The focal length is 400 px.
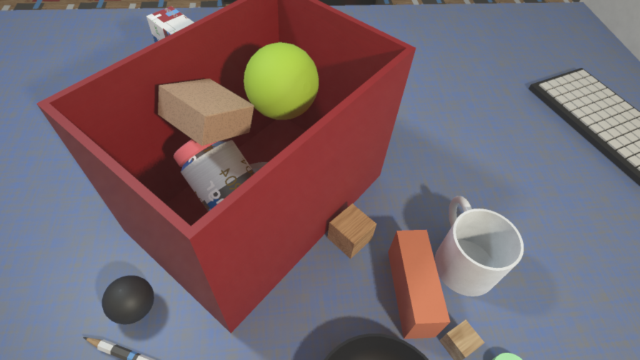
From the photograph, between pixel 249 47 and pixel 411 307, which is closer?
pixel 411 307

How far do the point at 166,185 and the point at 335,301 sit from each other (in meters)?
0.264

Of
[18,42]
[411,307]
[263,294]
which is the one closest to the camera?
[411,307]

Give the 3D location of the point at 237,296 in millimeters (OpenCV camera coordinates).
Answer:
(-83, 117, 399)

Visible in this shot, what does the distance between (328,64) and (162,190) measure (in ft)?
0.891

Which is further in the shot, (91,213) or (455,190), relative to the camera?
(455,190)

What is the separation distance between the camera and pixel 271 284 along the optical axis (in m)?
0.466

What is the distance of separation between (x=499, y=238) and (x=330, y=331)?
0.234 m

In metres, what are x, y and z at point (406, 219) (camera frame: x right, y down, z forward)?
(0.119, 0.055, 0.548)

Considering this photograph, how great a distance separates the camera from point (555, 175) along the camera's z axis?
61.0 cm

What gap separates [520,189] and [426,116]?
190 millimetres

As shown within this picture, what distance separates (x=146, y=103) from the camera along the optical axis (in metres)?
0.423

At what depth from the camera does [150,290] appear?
1.434 feet

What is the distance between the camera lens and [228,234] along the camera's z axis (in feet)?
1.020

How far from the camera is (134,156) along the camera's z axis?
45.0cm

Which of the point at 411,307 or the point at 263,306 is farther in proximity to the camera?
the point at 263,306

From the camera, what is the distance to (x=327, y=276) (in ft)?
1.617

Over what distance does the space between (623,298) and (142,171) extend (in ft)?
2.005

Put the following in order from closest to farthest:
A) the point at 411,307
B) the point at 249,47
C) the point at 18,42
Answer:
the point at 411,307, the point at 249,47, the point at 18,42

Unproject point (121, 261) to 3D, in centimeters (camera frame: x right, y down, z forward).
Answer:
(-24.6, 10.0, 49.1)

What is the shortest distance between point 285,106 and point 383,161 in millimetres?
208

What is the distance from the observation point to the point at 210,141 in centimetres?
39.4

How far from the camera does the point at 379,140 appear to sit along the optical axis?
19.44 inches
